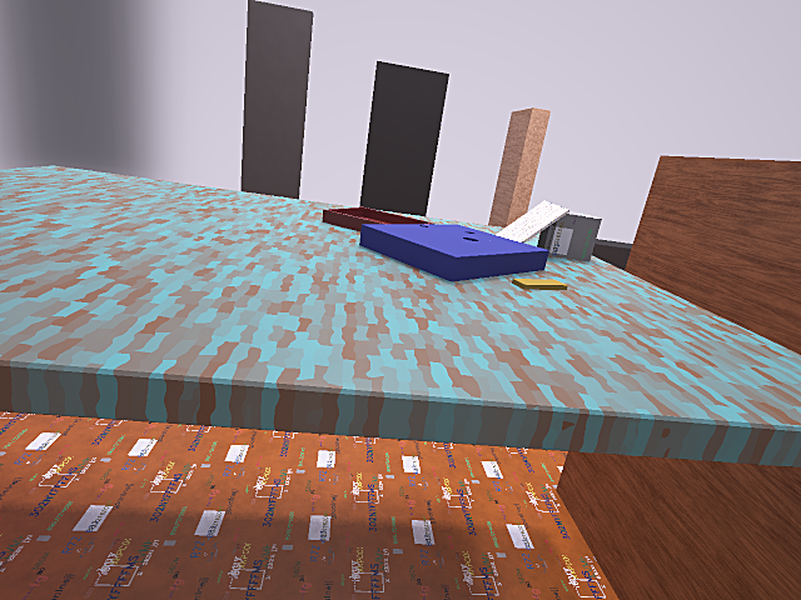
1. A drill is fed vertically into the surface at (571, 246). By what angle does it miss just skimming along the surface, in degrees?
0
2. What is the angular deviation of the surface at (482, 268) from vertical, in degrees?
0
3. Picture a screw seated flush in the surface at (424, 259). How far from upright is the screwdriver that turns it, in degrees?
90
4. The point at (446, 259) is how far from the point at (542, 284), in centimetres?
11.9
